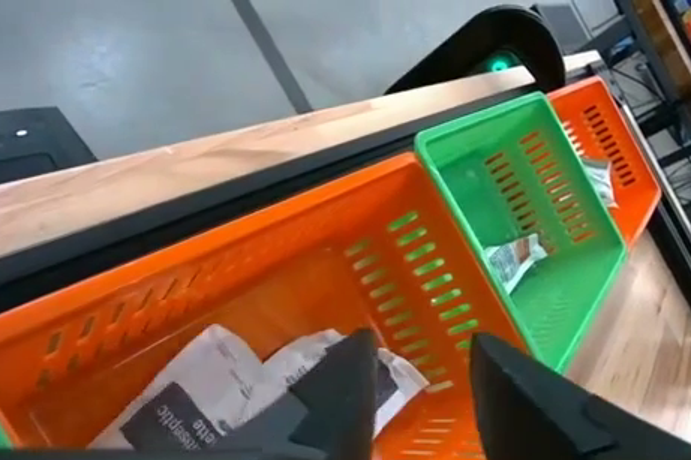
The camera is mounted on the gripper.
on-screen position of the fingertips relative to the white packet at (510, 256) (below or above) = below
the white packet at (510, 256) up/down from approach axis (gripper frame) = down by 3.5 centimetres
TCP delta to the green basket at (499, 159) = right by 6.3 centimetres / up by 1.8 centimetres / forward by 22.2 centimetres
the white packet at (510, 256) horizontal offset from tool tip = right by 6.4 centimetres
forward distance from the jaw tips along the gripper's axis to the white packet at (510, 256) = 18.1 centimetres
